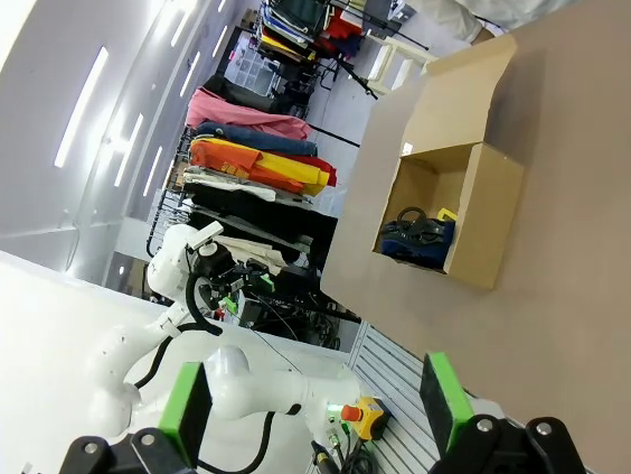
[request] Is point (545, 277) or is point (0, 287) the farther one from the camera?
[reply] Point (0, 287).
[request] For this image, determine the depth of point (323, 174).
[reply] 2.11 m.
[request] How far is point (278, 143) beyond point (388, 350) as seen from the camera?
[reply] 1.11 m.
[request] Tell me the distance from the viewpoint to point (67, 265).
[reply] 3.73 m.
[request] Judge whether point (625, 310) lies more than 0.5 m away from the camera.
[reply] No.
